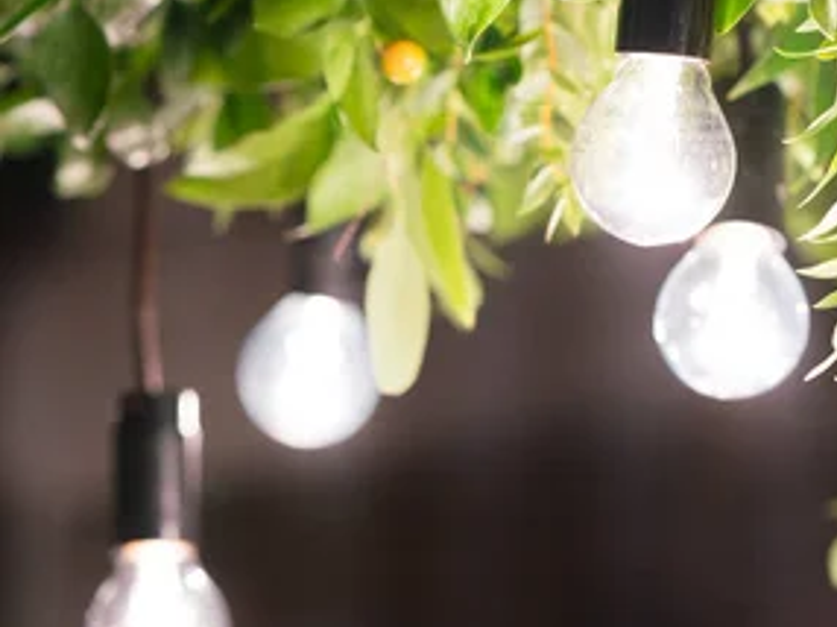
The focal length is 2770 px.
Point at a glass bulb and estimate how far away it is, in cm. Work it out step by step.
Location: (654, 150)
Edges: (642, 244), (668, 57)
Size in pixels = √((668 - 642)² + (244 - 57)²) = 189 px
Actual size ≈ 5.6 cm
Distance = focal length × actual size / size in pixels = 2770 × 5.6 / 189 = 82.1 cm
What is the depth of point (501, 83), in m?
0.970
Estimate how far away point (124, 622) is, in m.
1.056
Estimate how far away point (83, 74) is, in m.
0.972
